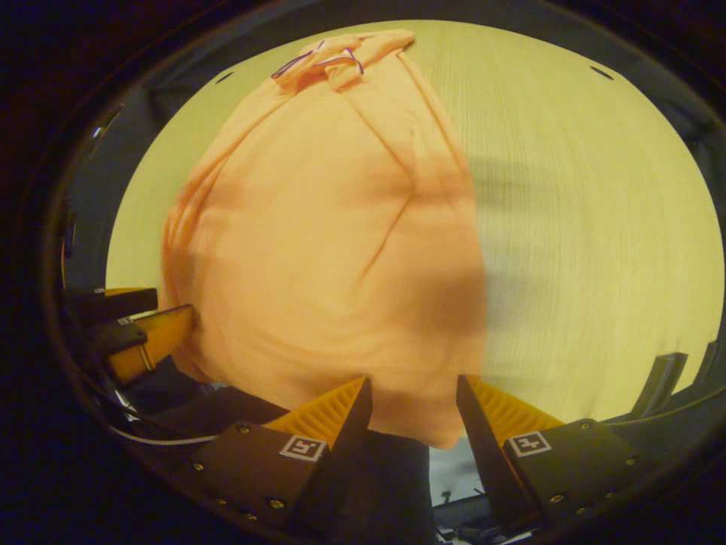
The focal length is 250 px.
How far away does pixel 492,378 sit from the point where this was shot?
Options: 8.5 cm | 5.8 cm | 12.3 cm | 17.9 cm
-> 12.3 cm
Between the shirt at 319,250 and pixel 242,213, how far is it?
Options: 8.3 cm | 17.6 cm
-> 8.3 cm
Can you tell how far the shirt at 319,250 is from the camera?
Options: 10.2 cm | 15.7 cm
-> 15.7 cm
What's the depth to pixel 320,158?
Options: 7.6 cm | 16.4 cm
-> 16.4 cm
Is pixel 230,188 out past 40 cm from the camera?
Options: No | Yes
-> No
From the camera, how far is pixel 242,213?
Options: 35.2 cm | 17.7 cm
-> 17.7 cm
